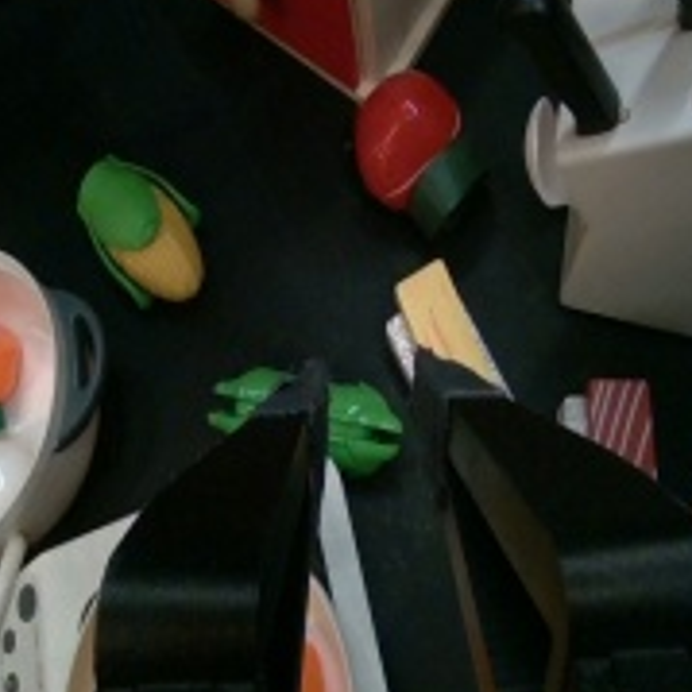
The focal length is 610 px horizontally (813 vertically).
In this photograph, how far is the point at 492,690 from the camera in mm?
104

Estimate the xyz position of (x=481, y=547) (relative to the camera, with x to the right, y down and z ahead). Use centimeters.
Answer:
(2.6, 2.8, 11.6)

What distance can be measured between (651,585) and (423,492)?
0.222 m

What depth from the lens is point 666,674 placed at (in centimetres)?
7.2

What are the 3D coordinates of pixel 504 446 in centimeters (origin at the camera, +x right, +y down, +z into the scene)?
(2.5, 1.2, 9.7)

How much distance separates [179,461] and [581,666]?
10.58 inches

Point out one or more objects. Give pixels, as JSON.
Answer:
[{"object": "cheese wedge", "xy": [442, 326]}, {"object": "green vegetable", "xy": [361, 427]}]

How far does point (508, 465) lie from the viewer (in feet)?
0.302

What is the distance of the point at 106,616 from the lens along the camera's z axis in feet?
0.235

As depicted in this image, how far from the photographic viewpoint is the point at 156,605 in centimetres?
7.2

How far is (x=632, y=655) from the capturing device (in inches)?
2.85

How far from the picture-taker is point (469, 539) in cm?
11.8

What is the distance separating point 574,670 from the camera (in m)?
0.072

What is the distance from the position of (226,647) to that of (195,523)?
1.6cm

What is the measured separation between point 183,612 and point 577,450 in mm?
60
